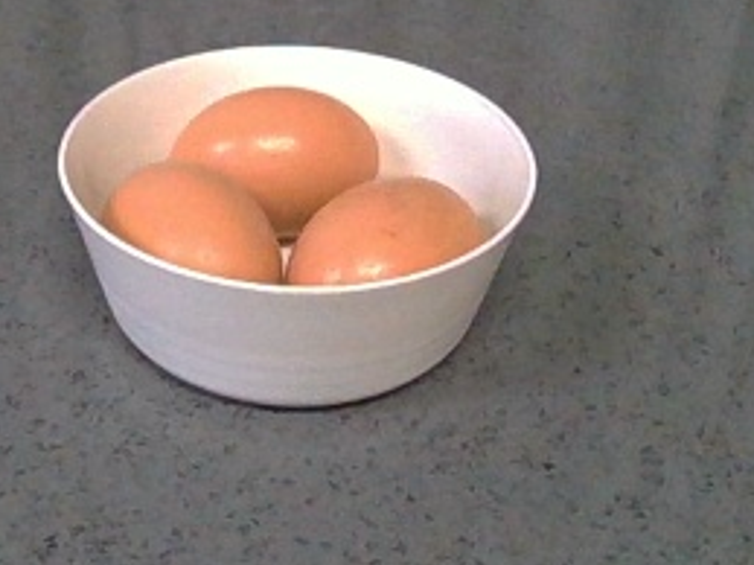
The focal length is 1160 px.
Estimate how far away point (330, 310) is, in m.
0.244
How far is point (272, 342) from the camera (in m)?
0.253
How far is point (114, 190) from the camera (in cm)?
30.2
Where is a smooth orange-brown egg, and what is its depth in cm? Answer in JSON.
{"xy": [394, 225], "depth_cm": 26.7}
